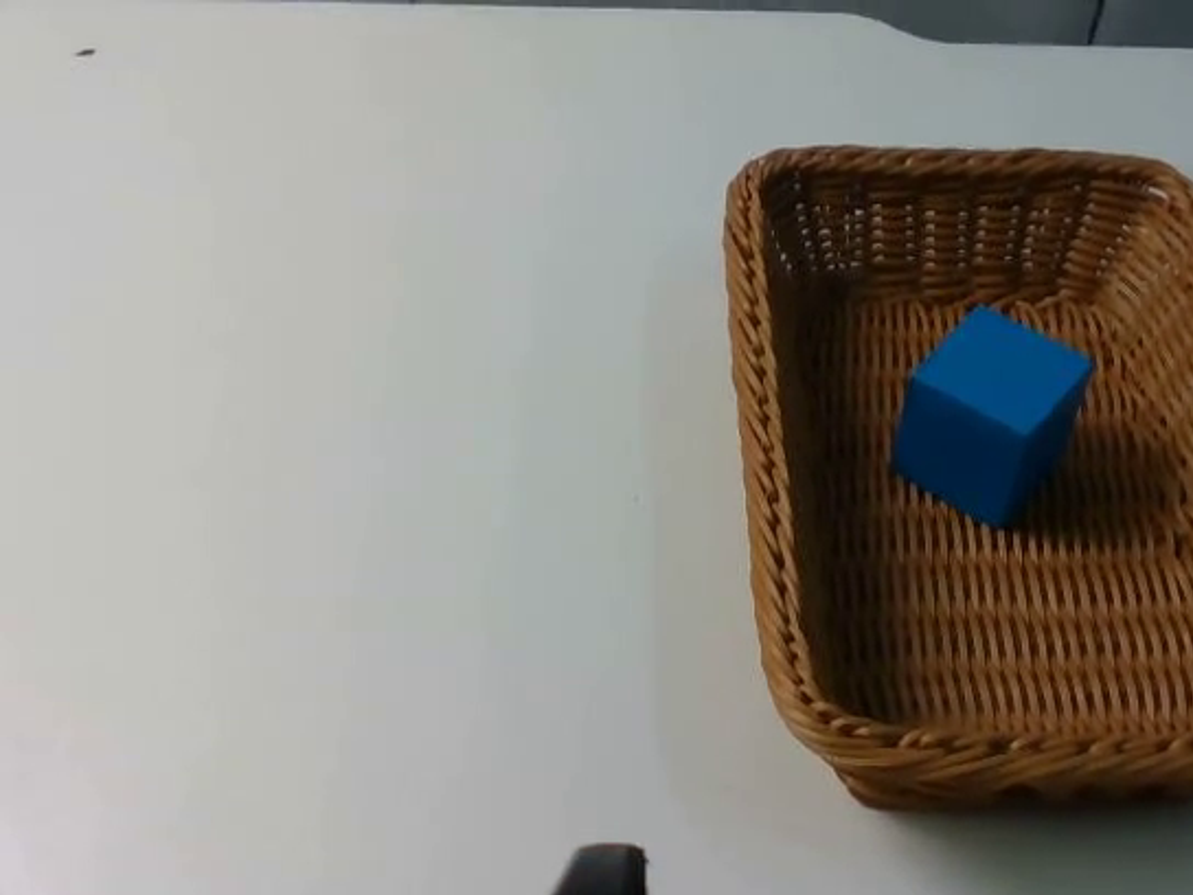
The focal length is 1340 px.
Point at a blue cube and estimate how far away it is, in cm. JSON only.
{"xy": [992, 404], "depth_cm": 47.6}
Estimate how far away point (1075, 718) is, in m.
0.458
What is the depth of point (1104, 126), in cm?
70.3
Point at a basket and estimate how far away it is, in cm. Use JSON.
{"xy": [1180, 626], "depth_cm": 48.5}
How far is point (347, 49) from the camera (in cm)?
71.6
